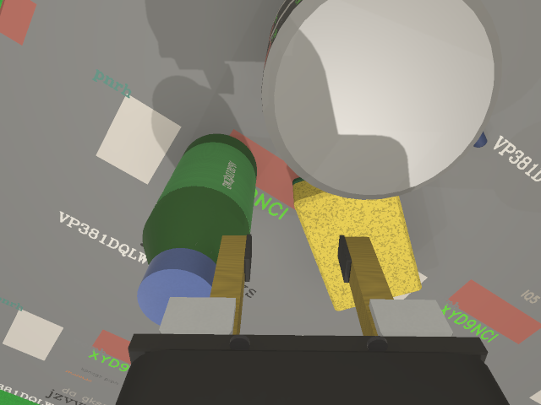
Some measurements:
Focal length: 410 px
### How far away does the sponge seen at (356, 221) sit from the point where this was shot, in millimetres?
about 237 mm

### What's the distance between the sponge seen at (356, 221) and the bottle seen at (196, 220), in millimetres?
about 105 mm

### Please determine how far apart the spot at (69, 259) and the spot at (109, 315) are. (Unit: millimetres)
about 56 mm

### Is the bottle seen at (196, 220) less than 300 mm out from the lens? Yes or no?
yes

